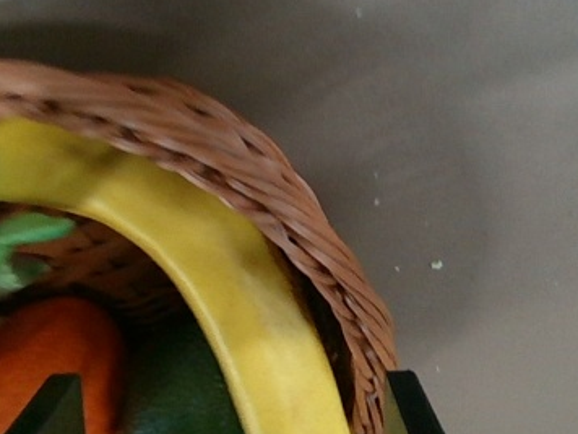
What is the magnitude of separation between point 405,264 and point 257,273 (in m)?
0.094

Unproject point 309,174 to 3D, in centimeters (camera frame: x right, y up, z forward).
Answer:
(0.8, 1.7, 25.4)

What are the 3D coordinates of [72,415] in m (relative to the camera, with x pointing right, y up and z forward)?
(-0.050, -0.046, 0.149)

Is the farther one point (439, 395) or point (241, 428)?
point (439, 395)

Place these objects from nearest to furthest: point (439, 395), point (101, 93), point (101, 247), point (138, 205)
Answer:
point (101, 93), point (138, 205), point (101, 247), point (439, 395)

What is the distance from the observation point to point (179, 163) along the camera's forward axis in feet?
0.566

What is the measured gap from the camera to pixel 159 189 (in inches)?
7.77

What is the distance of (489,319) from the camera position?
0.288 metres

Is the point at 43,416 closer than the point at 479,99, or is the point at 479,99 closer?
the point at 43,416

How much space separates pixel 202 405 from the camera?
0.797 ft

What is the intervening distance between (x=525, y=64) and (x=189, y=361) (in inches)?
6.52

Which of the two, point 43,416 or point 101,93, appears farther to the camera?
point 101,93

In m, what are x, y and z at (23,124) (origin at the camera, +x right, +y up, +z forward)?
(-0.086, 0.030, 0.200)

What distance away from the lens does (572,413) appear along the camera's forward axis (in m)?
0.318

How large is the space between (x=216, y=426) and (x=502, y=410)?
15.7 cm

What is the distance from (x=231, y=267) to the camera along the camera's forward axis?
20.2 cm

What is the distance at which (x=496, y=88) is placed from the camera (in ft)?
0.726

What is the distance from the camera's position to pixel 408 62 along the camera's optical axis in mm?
219

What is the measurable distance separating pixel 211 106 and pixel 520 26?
11.0 cm

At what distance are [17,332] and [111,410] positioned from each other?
0.051 m

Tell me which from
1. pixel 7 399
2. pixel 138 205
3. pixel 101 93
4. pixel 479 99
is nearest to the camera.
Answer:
pixel 101 93

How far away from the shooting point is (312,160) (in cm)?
24.9

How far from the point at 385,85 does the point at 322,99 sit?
24mm
